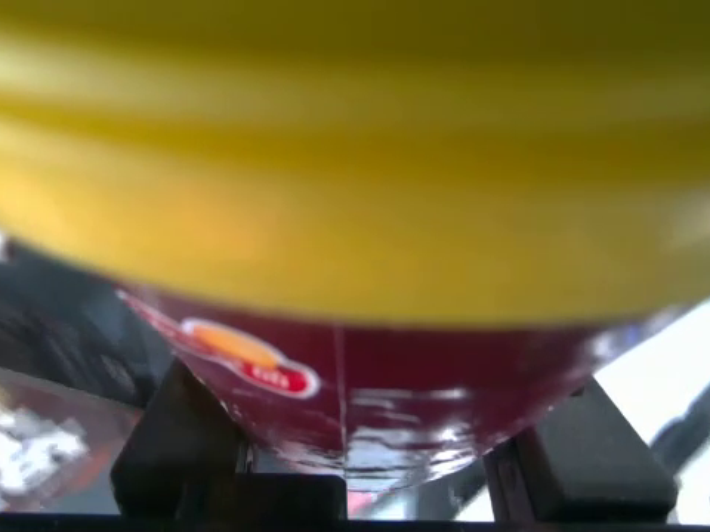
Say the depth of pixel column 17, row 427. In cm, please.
about 13.0 cm
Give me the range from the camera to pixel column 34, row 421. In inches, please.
about 5.3 in
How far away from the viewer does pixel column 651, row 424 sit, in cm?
about 41.2 cm
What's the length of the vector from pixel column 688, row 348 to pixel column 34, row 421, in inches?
about 19.3 in
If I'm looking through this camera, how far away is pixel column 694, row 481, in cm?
about 35.7 cm
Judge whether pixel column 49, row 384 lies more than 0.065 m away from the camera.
yes
